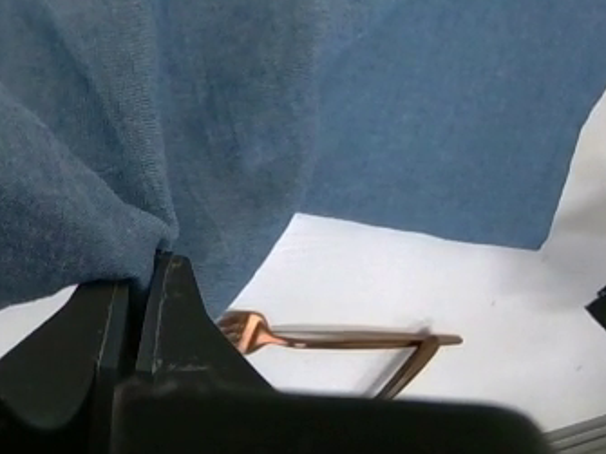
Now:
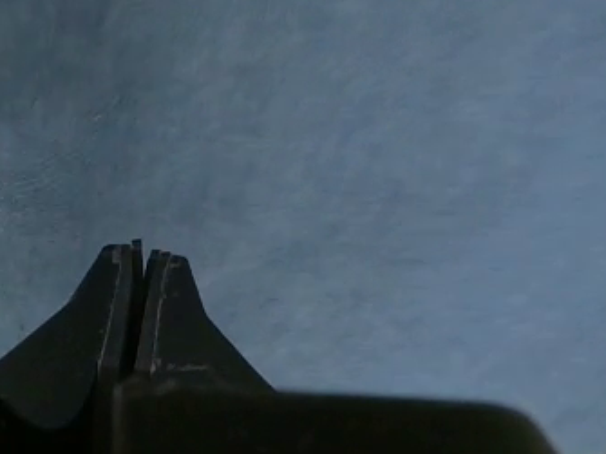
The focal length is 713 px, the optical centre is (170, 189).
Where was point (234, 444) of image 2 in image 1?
on the gripper
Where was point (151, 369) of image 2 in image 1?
on the gripper
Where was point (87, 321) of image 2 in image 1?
on the gripper
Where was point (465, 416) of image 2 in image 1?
on the gripper
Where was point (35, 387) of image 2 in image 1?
on the gripper
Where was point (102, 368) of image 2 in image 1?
on the gripper
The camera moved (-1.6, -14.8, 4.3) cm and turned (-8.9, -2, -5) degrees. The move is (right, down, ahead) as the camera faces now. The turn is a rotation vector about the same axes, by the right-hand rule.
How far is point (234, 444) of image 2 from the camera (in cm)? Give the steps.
Same point in image 1: it moves with the camera, so can't triangulate
Depth ≈ 3.3 cm
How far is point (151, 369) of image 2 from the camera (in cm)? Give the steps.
Same point in image 1: it moves with the camera, so can't triangulate
Depth ≈ 8.4 cm
